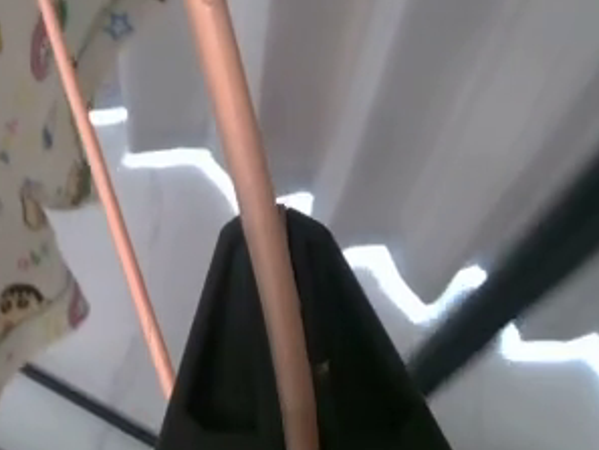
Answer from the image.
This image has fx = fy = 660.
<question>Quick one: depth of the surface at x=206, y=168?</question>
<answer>122.6 cm</answer>
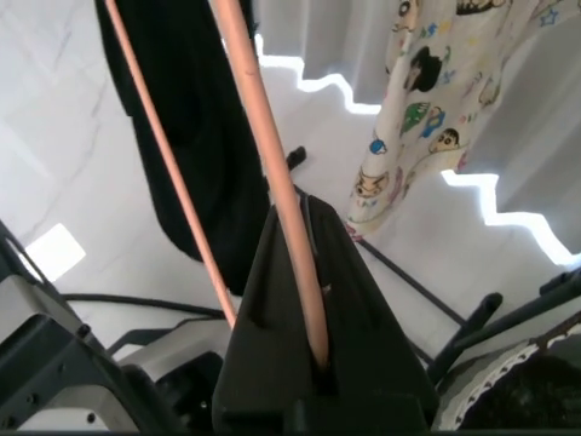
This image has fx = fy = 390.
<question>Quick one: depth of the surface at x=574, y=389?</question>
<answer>87.0 cm</answer>
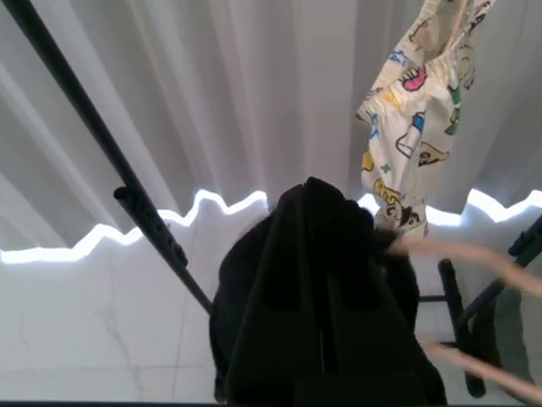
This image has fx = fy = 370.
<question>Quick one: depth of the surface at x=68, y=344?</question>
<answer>110.4 cm</answer>
